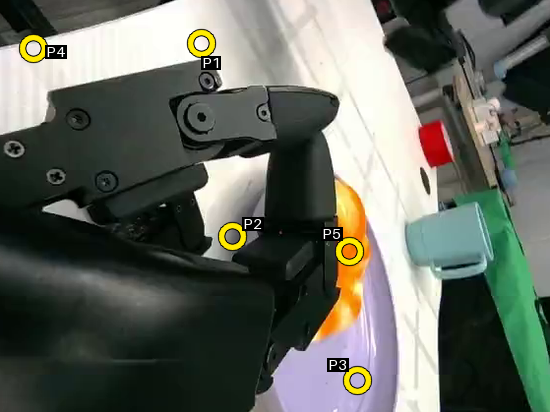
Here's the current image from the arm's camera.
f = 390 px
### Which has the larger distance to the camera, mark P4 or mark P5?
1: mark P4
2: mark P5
2

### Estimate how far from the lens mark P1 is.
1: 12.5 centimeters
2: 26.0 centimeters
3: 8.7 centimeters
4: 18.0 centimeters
2

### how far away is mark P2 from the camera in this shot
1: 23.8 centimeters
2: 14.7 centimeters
1

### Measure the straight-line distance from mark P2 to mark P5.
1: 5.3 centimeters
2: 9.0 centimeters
2

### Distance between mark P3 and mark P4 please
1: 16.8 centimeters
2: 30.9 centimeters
2

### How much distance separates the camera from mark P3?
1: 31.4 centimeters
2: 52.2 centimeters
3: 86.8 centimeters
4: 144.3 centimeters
1

